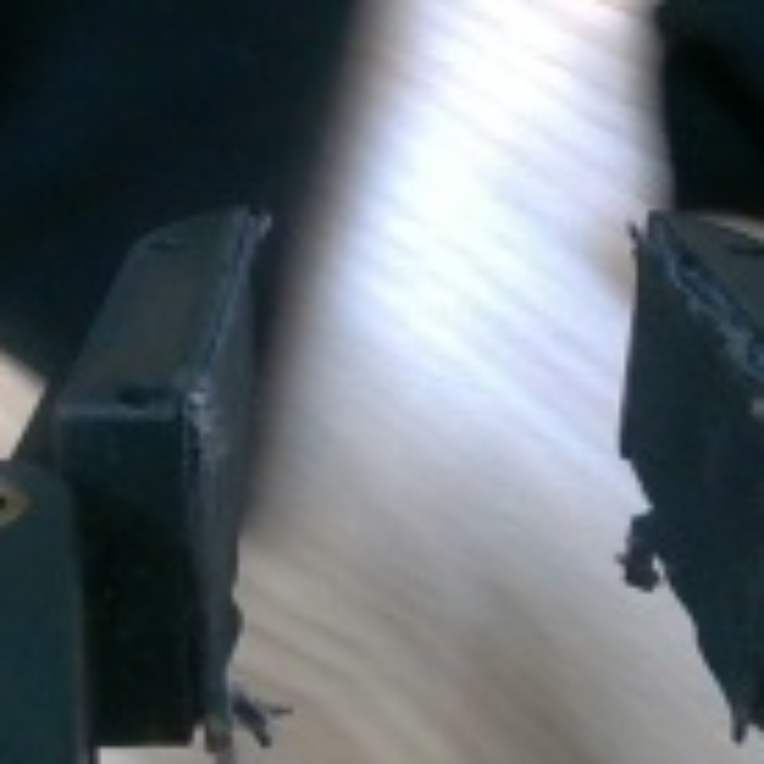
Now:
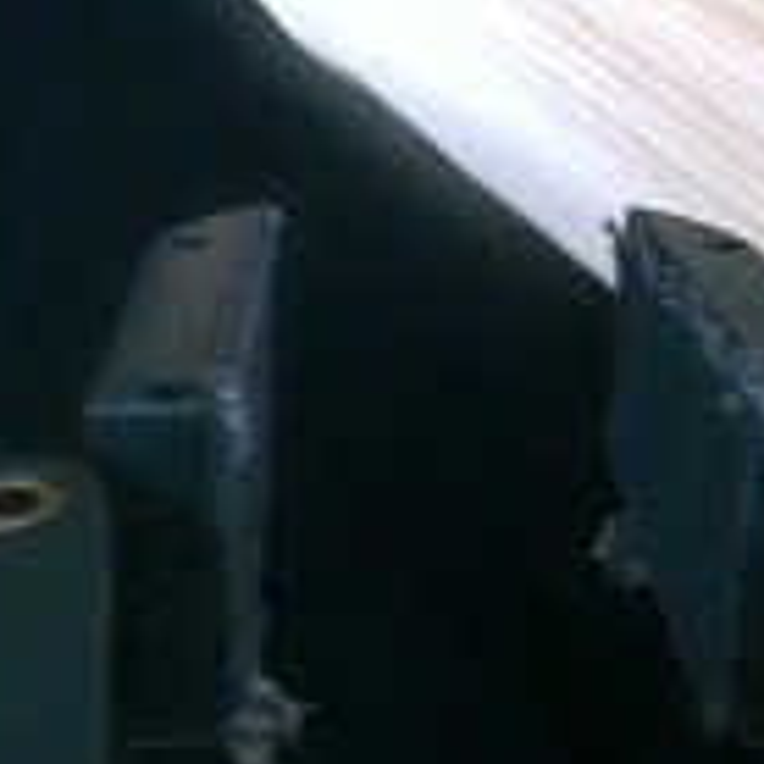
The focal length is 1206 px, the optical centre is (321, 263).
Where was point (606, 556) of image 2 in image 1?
moved
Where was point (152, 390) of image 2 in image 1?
on the gripper
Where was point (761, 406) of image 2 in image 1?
on the gripper
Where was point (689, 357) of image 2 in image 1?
on the gripper
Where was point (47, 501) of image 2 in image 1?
on the gripper
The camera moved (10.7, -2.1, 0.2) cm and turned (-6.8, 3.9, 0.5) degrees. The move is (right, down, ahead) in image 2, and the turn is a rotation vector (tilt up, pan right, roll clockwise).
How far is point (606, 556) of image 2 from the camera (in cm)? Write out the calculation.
Same point in image 1: it moved, so can't triangulate
Depth by eye: about 12.6 cm
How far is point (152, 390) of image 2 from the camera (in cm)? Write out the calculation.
Same point in image 1: it moves with the camera, so can't triangulate
Depth by eye: about 7.6 cm
